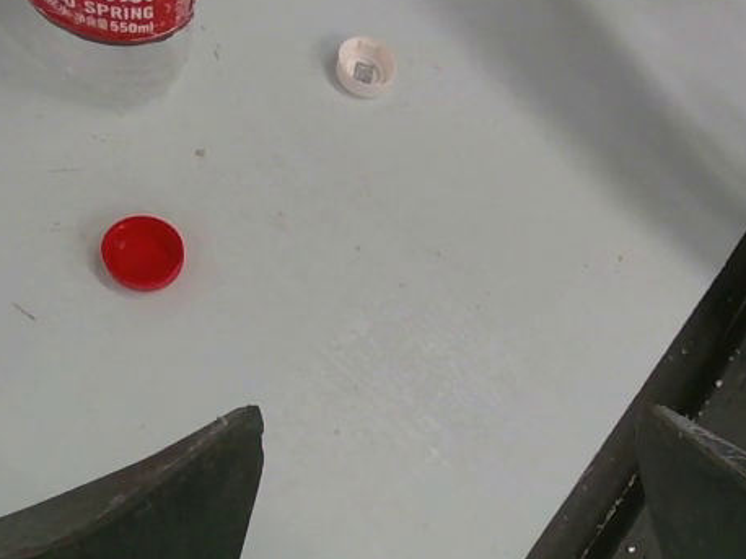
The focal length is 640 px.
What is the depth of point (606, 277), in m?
0.369
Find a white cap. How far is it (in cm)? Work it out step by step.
Location: (365, 67)
Opposite edges: (337, 67), (394, 67)
Size in the image = 394 - 337 = 57 px
Physical size ≈ 3.2 cm
Depth = focal length × physical size / size in the image = 640 × 3.2 / 57 = 35.9 cm
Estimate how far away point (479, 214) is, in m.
0.349
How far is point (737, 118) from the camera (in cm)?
44.7
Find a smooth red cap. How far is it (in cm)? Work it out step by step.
Location: (142, 250)
Opposite edges: (142, 215), (142, 290)
Size in the image = 290 - 215 = 75 px
Physical size ≈ 3.4 cm
Depth = focal length × physical size / size in the image = 640 × 3.4 / 75 = 29.0 cm
